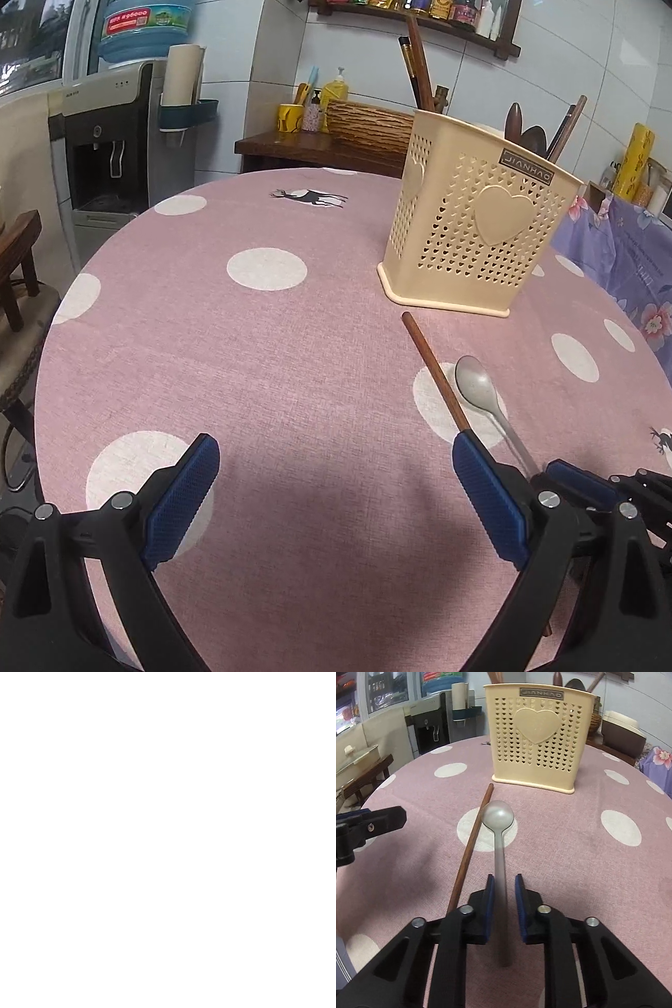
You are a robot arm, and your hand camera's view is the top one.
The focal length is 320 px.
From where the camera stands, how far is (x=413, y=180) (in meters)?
0.21

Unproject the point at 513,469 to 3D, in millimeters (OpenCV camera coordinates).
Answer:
(54, 40, 80)

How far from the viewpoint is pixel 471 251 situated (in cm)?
22.9

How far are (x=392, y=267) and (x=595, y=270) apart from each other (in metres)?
0.83

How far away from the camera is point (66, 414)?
132mm

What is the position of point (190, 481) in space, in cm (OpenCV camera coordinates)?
(-4.6, 4.5, 8.4)

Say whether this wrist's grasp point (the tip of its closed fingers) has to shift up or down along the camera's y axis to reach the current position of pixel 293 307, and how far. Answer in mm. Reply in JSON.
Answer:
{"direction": "up", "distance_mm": 60}

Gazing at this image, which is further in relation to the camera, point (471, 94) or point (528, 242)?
point (471, 94)

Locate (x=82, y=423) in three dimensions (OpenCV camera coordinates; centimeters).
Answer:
(-14.3, 4.8, 13.2)

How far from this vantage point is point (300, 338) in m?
0.21

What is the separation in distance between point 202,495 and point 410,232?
0.21m

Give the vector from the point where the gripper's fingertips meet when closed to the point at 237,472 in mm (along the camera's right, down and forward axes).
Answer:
(-47, 26, 9)

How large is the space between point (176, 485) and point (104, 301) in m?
0.20

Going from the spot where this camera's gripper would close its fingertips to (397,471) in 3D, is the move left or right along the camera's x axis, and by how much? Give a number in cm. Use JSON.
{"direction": "right", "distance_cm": 3.2}

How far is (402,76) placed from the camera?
2.821ft

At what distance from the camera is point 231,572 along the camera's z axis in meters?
0.10

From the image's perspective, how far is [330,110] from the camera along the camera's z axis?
2.414 ft

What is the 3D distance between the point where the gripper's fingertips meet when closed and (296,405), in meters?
0.05

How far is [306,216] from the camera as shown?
363 millimetres

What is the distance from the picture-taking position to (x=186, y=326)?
0.659 ft

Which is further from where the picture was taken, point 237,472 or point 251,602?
point 237,472

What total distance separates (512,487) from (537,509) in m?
0.01

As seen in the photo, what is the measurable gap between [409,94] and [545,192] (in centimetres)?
106.7

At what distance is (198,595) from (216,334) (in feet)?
0.51

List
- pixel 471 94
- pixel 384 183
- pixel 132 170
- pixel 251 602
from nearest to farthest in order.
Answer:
1. pixel 251 602
2. pixel 384 183
3. pixel 132 170
4. pixel 471 94

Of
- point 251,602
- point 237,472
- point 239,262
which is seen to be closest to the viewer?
point 251,602
